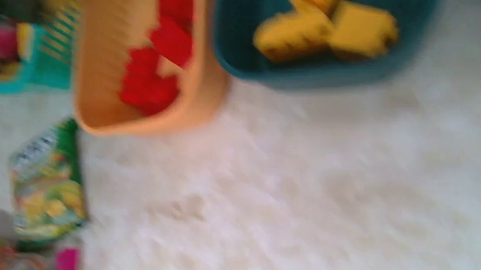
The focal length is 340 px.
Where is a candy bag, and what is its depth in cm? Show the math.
Pixel: (46, 176)
Edge pixels: (40, 134), (53, 241)
Span in pixels = √((53 - 40)² + (241 - 134)²) = 108 px
Real span ≈ 14.3 cm
Distance = focal length · real span / span in pixels = 340 · 14.3 / 108 = 45.0 cm
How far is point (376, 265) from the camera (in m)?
0.256
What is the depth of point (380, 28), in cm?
24.3
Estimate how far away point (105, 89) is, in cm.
37.7
